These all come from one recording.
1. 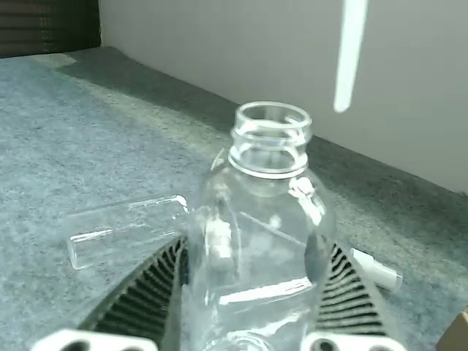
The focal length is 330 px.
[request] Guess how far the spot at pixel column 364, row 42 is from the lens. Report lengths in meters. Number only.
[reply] 0.396
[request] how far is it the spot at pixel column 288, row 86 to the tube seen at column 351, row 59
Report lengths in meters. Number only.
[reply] 0.095
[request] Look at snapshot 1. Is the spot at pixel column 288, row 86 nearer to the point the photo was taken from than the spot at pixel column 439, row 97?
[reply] no
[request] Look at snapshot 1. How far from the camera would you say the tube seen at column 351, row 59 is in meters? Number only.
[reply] 0.412
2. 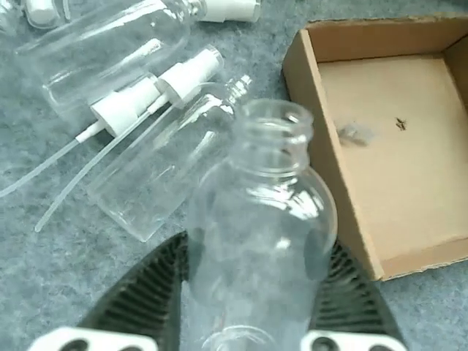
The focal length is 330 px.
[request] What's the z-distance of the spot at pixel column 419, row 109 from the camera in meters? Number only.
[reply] 0.250
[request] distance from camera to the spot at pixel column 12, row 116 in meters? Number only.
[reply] 0.194
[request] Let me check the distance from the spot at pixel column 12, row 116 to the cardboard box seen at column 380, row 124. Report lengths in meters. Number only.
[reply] 0.240
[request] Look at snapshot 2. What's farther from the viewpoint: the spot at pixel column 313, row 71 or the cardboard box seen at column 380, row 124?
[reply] cardboard box seen at column 380, row 124
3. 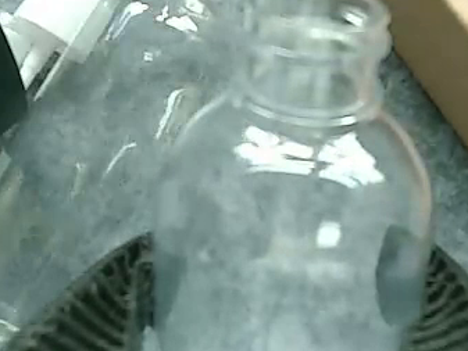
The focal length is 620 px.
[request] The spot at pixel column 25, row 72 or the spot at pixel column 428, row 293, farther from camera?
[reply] spot at pixel column 25, row 72
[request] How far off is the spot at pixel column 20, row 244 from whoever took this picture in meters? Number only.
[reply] 0.171
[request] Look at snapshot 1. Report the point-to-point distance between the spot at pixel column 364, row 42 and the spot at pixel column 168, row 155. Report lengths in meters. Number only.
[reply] 0.268
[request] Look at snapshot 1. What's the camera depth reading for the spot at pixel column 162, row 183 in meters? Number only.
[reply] 0.332
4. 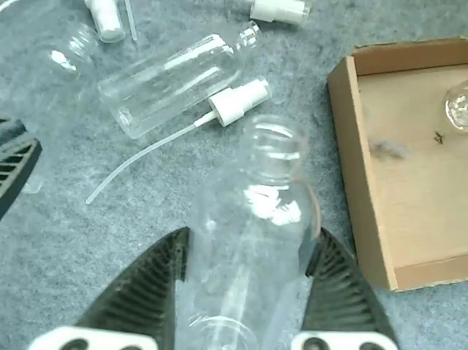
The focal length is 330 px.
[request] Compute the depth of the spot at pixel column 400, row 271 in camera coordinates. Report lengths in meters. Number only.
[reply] 0.233
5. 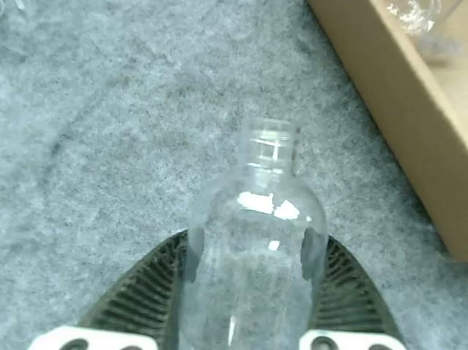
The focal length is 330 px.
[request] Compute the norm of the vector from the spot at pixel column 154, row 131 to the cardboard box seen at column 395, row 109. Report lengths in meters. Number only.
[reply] 0.105
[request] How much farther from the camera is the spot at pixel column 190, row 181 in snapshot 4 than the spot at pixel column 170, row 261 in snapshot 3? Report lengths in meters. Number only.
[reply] 0.122
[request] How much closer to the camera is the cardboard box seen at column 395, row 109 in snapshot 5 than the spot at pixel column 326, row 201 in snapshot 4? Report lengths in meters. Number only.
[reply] 0.109
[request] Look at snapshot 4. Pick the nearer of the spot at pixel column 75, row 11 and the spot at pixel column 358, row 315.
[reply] spot at pixel column 358, row 315
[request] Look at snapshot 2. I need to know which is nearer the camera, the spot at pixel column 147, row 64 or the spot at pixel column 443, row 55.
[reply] spot at pixel column 147, row 64
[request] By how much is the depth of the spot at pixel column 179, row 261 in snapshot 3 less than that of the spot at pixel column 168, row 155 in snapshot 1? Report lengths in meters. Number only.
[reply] 0.264
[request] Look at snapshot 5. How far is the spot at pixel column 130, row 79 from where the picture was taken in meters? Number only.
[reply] 0.160
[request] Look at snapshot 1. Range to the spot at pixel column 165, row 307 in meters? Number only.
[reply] 0.088
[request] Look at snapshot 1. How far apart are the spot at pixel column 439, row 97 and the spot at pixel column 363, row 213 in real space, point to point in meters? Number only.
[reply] 0.162
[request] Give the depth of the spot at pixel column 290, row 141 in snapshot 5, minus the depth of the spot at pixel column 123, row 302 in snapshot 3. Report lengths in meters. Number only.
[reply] 0.048
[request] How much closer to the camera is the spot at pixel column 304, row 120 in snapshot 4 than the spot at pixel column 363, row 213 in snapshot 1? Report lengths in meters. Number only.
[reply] 0.092
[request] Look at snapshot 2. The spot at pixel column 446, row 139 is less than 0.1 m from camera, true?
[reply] no
